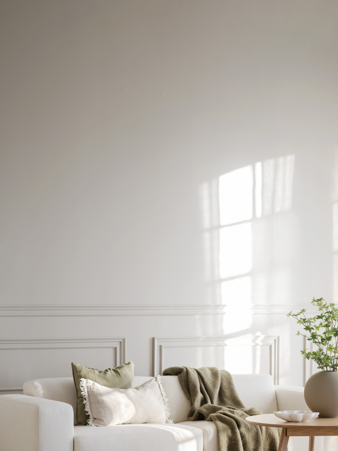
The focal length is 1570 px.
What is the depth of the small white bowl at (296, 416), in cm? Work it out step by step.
Edge pixels: (273, 413), (319, 413)
Physical size ~ 27.2 cm
Size in the image = 319 - 273 = 46 px
Distance from the camera = focal length * physical size / size in the image = 1570 * 27.2 / 46 = 928.3 cm
